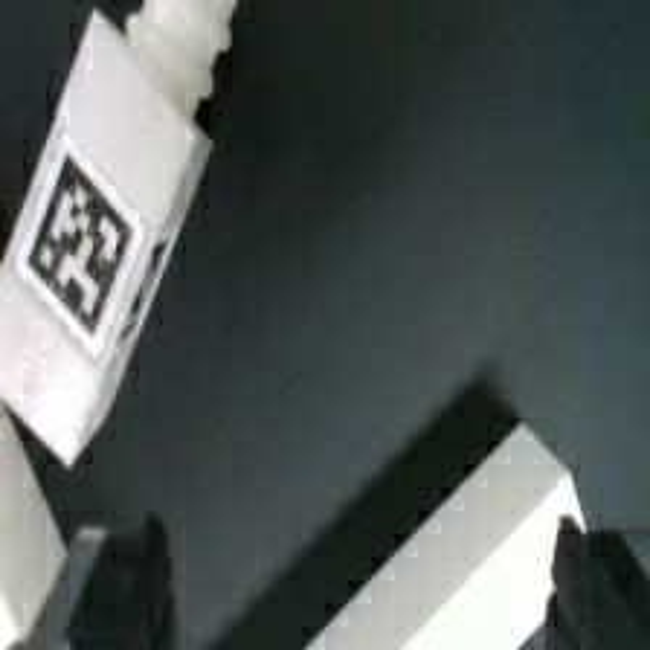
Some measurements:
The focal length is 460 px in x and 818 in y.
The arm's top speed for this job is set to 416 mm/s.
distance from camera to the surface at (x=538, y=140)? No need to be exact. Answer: Roughly 16 centimetres.
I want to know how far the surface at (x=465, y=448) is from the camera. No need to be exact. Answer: Roughly 17 centimetres.
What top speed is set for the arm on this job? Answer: 416 mm/s
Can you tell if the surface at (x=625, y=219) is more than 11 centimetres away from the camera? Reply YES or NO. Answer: YES.
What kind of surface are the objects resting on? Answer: They are on a plain, dark grey surface.
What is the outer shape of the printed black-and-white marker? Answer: Square
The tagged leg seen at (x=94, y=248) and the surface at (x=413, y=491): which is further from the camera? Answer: The surface at (x=413, y=491).
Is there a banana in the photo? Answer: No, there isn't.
